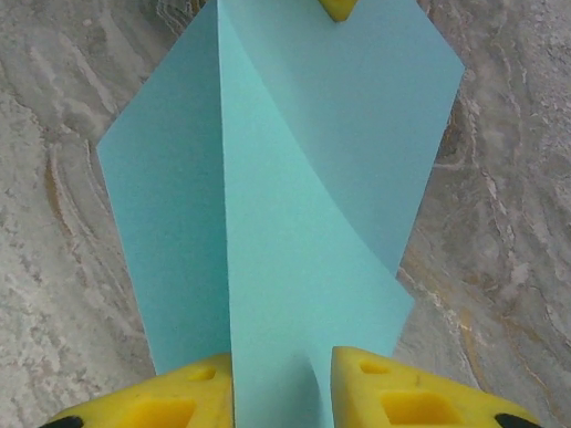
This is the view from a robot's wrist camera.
Measured from the fingertips, the paper at [267, 163] is 5 cm away.
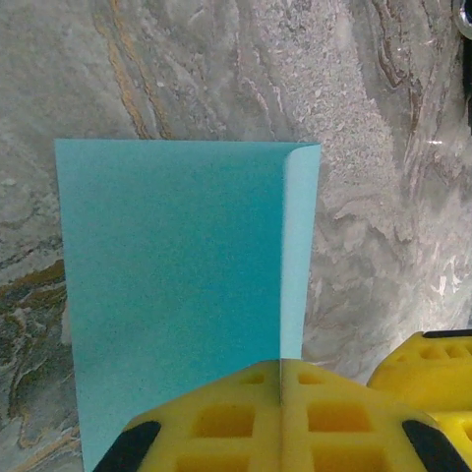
Measured from the fingertips, the paper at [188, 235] is 4 cm away.
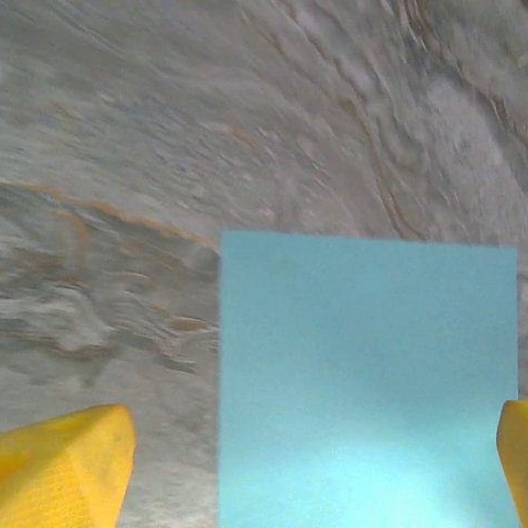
Measured from the fingertips, the paper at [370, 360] is 13 cm away.
